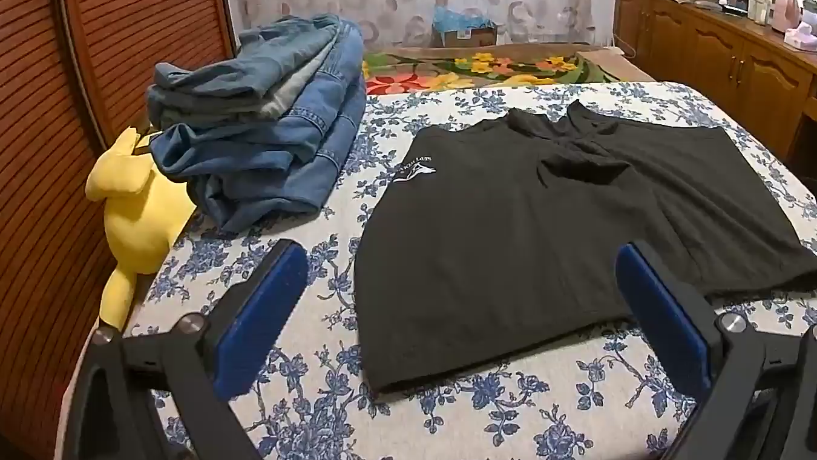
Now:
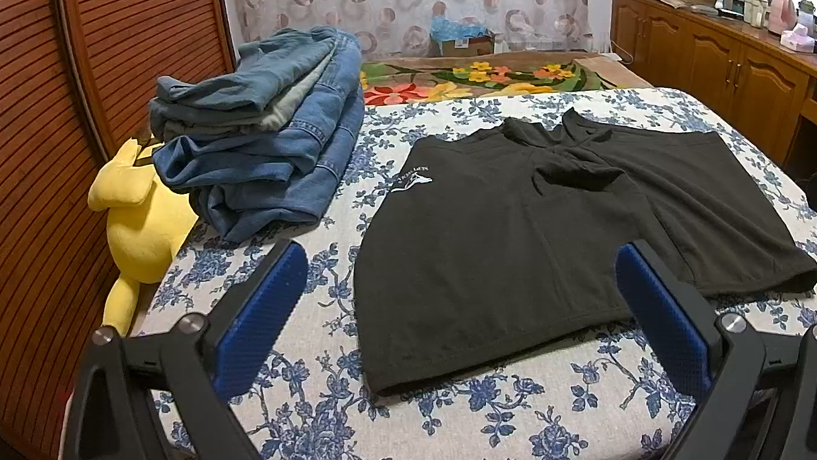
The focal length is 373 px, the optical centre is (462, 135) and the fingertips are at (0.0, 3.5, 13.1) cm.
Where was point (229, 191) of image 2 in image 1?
[226, 180]
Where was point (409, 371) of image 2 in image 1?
[410, 368]
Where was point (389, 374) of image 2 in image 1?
[390, 371]
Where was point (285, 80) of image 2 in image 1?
[286, 67]
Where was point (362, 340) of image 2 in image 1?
[362, 335]
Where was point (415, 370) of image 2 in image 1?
[417, 366]
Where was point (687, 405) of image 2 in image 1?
[692, 405]
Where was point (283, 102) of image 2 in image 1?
[283, 89]
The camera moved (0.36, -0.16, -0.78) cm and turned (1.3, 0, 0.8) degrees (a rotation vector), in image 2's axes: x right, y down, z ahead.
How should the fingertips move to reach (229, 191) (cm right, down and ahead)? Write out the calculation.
In image 1: (226, 180)
Lens distortion: too large to triangulate
Estimated depth ≈ 28.8 cm
Right of the camera ≈ -21.3 cm
Down from the camera ≈ 5.1 cm
From the fingertips = (right, down, depth) - fingertips = (-21.3, 5.1, 28.8) - (0.0, 3.5, 13.1) = (-21.3, 1.6, 15.7) cm
Would the fingertips close on that exact spot? no
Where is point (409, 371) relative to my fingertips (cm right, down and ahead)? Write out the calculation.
In image 1: (410, 368)
Lens distortion: too large to triangulate
Estimated depth ≈ 18.7 cm
Right of the camera ≈ -3.2 cm
Down from the camera ≈ 14.0 cm
From the fingertips = (right, down, depth) - fingertips = (-3.2, 14.0, 18.7) - (0.0, 3.5, 13.1) = (-3.2, 10.5, 5.6) cm
Would the fingertips close on that exact spot? no
